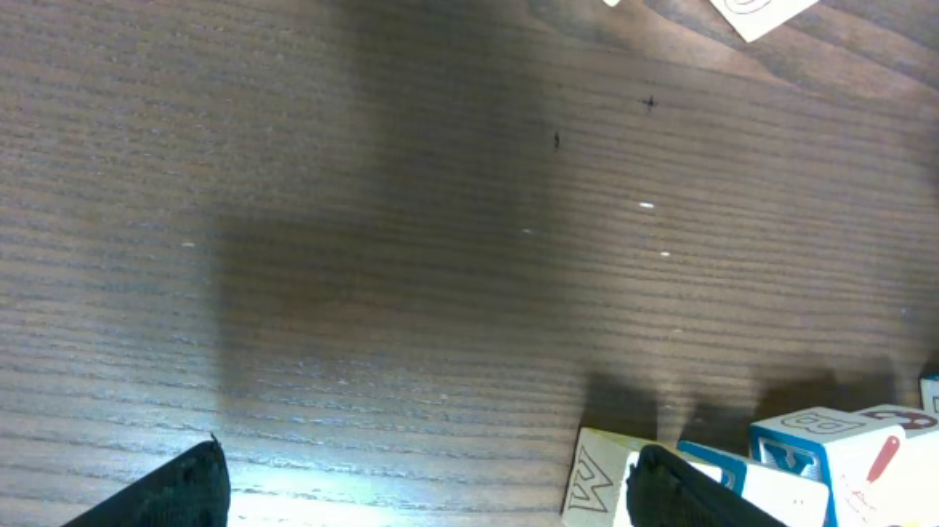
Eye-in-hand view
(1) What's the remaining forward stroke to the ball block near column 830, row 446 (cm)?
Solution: About 4.9 cm.
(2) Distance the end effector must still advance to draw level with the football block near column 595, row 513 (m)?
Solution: About 0.035 m.
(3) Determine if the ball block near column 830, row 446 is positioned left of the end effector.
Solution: No.
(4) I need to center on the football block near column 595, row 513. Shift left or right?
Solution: Right.
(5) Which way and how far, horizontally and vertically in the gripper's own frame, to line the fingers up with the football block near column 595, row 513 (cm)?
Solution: Right by 4.9 cm, then down by 5.1 cm.
